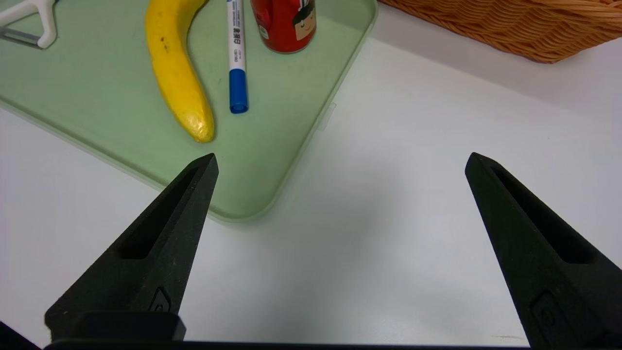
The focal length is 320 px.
Compare the depth of the spot at pixel (539,214) and the spot at pixel (440,57). Which is farther? the spot at pixel (440,57)
How far does the camera sit from the spot at pixel (225,123)? 28.6 centimeters
Need depth of the spot at pixel (169,295) from the camera. 7.7 centimeters
How far does the spot at pixel (524,149) lie from the point of view of this shot? 27.2 centimeters
What's the depth to the spot at pixel (376,109)? 28.8 centimeters
Estimate, in the real 3D scene, the distance from the spot at pixel (524,149) to the spot at pixel (169,295). 29.8 centimeters
What's the camera depth reading for the spot at pixel (591,165)? 26.6 centimeters
Can you measure the spot at pixel (539,214) to the spot at pixel (591,165)? 25.5 centimeters
